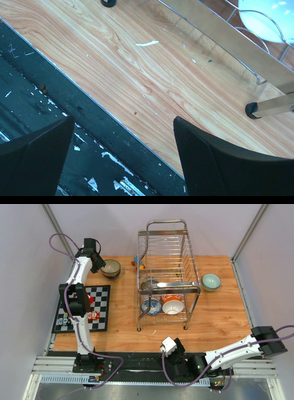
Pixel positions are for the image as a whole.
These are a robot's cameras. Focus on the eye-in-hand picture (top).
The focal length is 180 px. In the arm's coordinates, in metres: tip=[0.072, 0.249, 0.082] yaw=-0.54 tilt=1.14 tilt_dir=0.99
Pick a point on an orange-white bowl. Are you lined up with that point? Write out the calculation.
Orange-white bowl: at (273, 18)
Where the gripper would land, going straight down: (119, 129)
Error right in the image ≈ 0.192 m
Error up in the image ≈ 0.138 m
Image right, in the arm's axes = (cos(yaw), sin(yaw)) = (cos(-0.54), sin(-0.54)) = (0.858, -0.514)
Image up, in the arm's axes = (-sin(yaw), cos(yaw)) = (0.514, 0.858)
Move = error right · image right + error up · image up = 0.192 · (0.858, -0.514) + 0.138 · (0.514, 0.858) = (0.236, 0.020) m
Goal = tip + move = (0.072, 0.249) + (0.236, 0.020) = (0.308, 0.269) m
Distance to move = √(0.236² + 0.020²) = 0.237 m
Lined up (within 0.02 m)? 0.237 ≥ 0.02, so no
